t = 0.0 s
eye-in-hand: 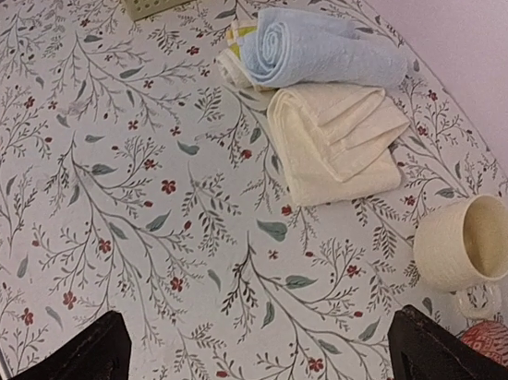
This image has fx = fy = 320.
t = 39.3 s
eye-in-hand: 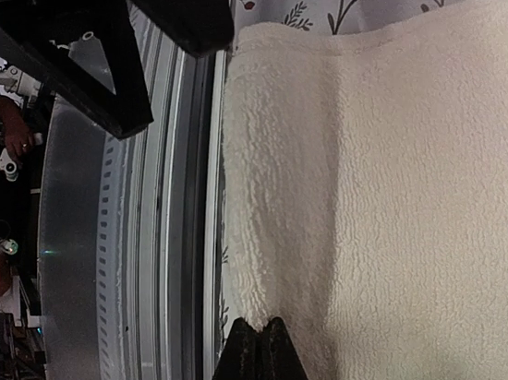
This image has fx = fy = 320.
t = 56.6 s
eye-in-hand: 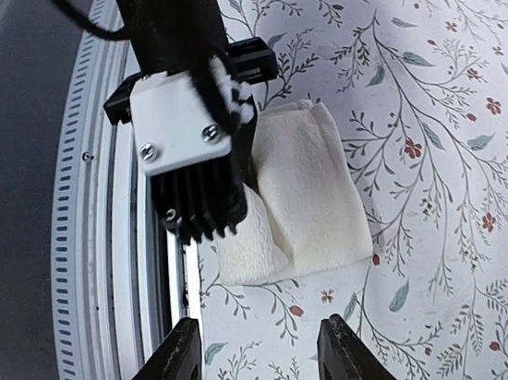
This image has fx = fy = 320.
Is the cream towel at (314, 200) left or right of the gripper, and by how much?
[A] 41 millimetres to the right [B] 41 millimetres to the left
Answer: A
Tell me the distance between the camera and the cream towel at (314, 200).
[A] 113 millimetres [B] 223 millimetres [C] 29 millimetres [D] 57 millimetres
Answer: B
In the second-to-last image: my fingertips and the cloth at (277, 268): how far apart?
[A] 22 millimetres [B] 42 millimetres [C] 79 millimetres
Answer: A
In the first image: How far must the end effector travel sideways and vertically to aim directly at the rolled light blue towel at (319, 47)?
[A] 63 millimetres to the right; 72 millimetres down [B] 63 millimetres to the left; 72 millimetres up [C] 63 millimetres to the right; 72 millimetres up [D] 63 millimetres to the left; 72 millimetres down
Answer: C
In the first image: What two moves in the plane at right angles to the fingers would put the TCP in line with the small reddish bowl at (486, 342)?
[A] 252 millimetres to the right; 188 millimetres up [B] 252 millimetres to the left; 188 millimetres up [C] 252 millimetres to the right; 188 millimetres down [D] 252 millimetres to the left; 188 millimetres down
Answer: C
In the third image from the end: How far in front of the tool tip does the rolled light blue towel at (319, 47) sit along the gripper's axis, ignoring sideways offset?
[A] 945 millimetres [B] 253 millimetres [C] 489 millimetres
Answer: B
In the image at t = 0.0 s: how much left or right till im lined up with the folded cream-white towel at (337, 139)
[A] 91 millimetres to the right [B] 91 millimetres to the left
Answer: A
